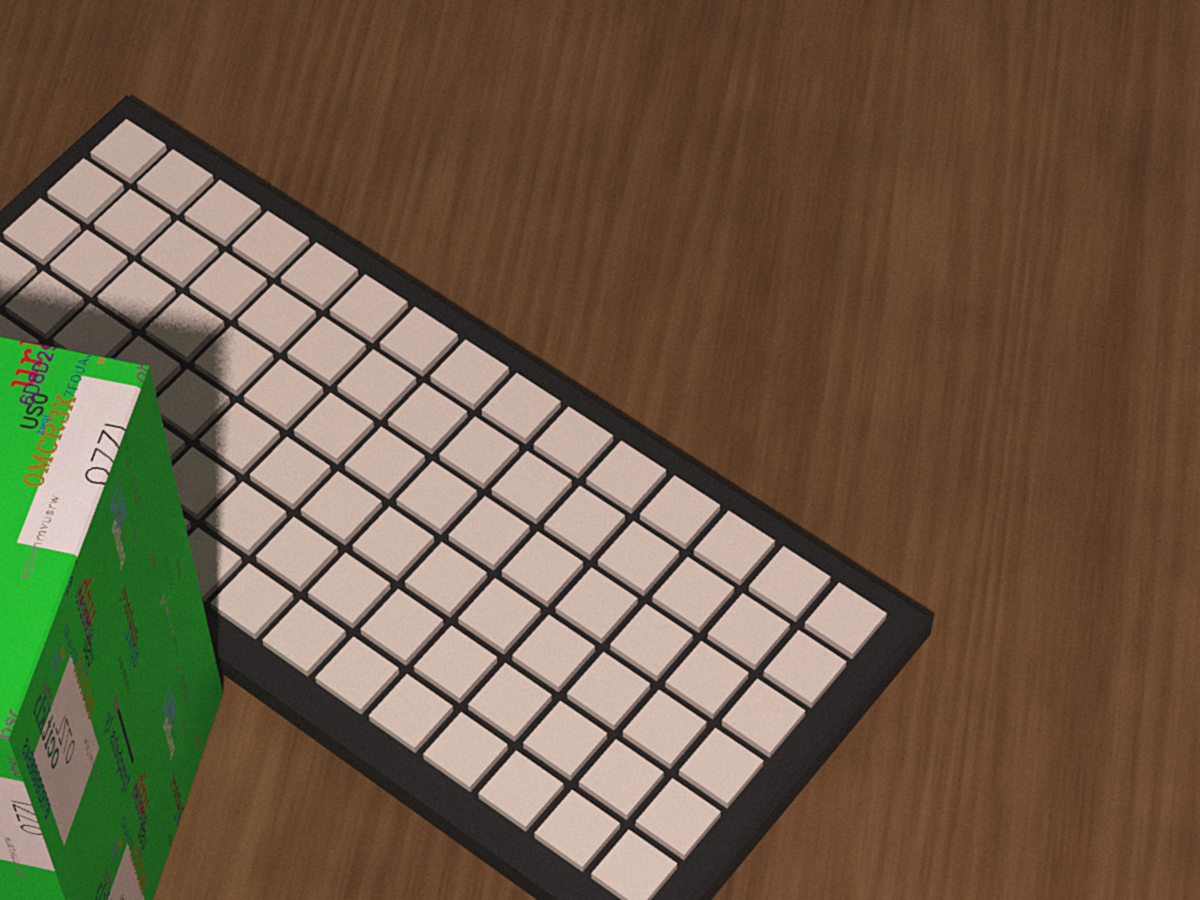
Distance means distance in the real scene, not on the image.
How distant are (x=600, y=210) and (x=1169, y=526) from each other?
7.78 inches

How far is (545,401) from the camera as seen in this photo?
0.914 m

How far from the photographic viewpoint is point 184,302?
93.4 centimetres

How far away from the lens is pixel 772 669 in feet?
2.844

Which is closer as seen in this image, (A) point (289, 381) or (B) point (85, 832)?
(B) point (85, 832)

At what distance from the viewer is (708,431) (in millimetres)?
929

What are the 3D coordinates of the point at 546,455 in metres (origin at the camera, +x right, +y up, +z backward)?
(-0.015, -0.002, -0.907)

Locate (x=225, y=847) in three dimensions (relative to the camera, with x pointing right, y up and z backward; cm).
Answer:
(-10.1, -10.7, -85.8)

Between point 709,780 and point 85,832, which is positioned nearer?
point 85,832

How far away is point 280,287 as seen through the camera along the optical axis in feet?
3.084

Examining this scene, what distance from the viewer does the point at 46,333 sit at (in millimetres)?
929

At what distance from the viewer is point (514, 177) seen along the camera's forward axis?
97.9 cm

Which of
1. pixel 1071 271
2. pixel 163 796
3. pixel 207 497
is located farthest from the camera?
pixel 1071 271

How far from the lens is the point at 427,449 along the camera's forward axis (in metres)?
0.908

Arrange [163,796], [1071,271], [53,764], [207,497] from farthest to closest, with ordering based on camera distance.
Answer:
1. [1071,271]
2. [207,497]
3. [163,796]
4. [53,764]

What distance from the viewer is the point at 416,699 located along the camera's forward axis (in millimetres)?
863

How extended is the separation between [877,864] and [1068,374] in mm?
170

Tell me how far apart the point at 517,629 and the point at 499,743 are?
0.115ft

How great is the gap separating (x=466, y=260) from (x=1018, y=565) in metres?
0.191

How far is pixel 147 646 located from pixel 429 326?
17.2cm

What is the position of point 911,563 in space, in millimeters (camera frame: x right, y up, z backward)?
(88, -32, -904)

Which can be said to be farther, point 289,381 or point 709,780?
point 289,381

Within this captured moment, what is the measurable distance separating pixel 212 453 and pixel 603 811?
15.8 cm
